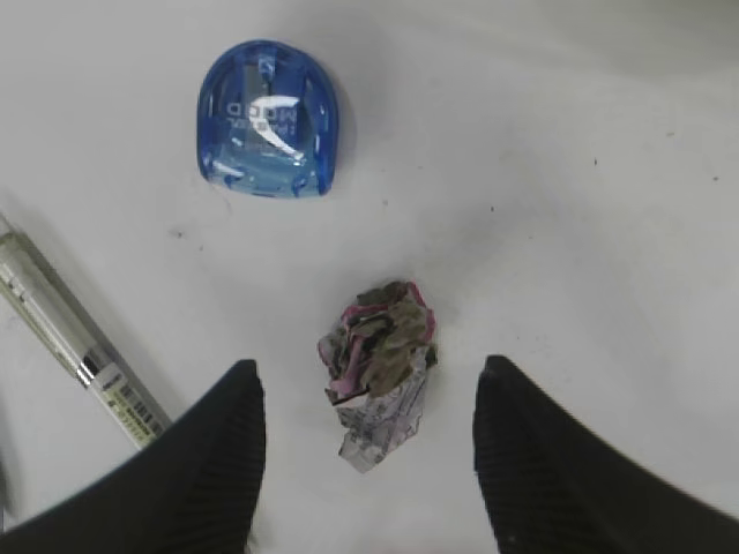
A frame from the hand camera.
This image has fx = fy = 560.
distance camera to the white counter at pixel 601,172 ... 16.4 cm
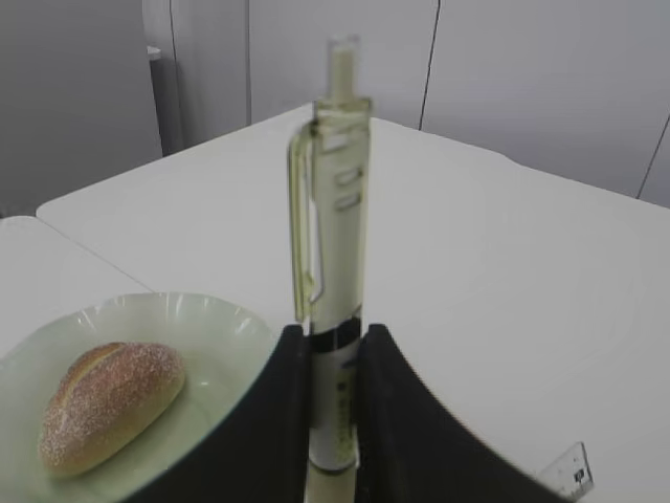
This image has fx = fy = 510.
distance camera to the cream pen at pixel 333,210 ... 10.3 cm
